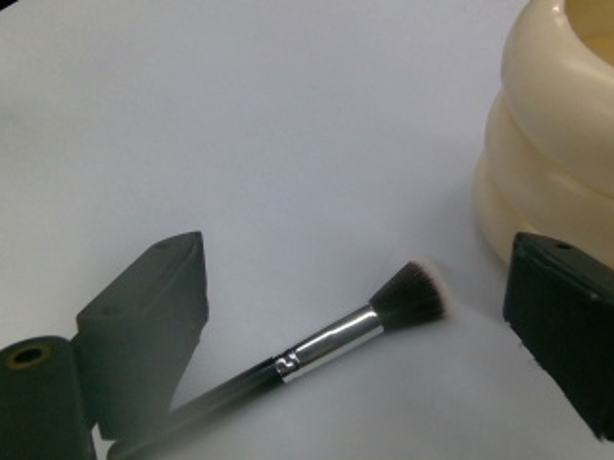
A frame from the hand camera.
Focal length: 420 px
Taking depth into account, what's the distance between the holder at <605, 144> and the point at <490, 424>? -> ~106 mm
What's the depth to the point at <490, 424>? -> ~152 mm
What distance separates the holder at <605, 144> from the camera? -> ~107 mm
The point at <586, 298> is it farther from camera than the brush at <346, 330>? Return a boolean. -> False
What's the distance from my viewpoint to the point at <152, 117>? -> ~282 mm
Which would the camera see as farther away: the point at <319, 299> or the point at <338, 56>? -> The point at <338, 56>
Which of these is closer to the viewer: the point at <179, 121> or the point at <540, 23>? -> The point at <540, 23>
